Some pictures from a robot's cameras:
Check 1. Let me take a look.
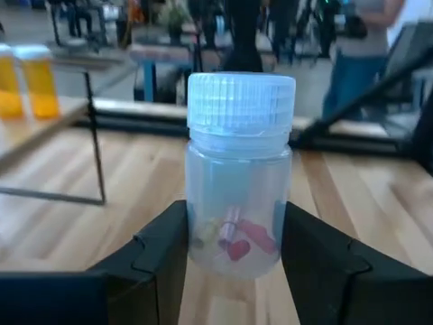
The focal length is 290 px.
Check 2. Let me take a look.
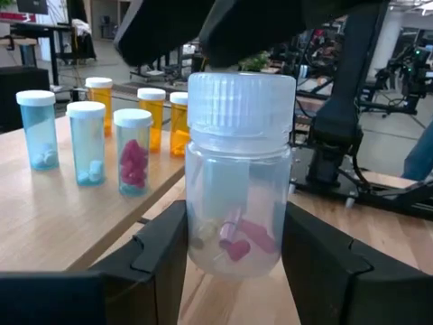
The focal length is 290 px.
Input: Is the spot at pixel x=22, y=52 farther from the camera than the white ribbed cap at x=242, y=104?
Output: yes
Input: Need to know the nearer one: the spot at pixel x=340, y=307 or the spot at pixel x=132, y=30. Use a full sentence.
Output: Between the spot at pixel x=132, y=30 and the spot at pixel x=340, y=307, the nearer to the camera turns out to be the spot at pixel x=340, y=307.
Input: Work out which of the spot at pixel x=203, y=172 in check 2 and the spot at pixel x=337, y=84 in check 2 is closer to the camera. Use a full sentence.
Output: Out of the spot at pixel x=203, y=172 in check 2 and the spot at pixel x=337, y=84 in check 2, closest to the camera is the spot at pixel x=203, y=172 in check 2.
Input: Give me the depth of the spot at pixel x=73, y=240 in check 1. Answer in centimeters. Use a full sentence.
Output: Relative to the camera, the spot at pixel x=73, y=240 in check 1 sits at a depth of 34 centimeters.
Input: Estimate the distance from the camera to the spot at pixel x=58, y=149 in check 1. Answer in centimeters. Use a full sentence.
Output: The distance between the lens and the spot at pixel x=58, y=149 in check 1 is 52 centimeters.
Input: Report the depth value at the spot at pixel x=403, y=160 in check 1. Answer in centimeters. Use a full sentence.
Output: Along the camera's viewing axis, the spot at pixel x=403, y=160 in check 1 is 57 centimeters out.
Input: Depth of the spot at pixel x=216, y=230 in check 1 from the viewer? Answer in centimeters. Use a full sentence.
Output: The z-distance from the camera to the spot at pixel x=216, y=230 in check 1 is 9 centimeters.
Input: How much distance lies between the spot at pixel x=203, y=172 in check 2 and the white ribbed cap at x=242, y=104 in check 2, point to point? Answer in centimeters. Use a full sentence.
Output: From the spot at pixel x=203, y=172 in check 2 to the white ribbed cap at x=242, y=104 in check 2 it is 2 centimeters.
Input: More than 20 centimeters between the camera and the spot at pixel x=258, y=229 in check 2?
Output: no
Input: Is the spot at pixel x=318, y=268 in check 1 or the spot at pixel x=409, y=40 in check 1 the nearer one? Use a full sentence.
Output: The nearer to the camera, of the spot at pixel x=318, y=268 in check 1 and the spot at pixel x=409, y=40 in check 1, is the spot at pixel x=318, y=268 in check 1.
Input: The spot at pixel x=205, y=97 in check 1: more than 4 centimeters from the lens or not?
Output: yes
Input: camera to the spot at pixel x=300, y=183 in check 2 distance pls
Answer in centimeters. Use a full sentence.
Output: The spot at pixel x=300, y=183 in check 2 appears at a camera distance of 56 centimeters.
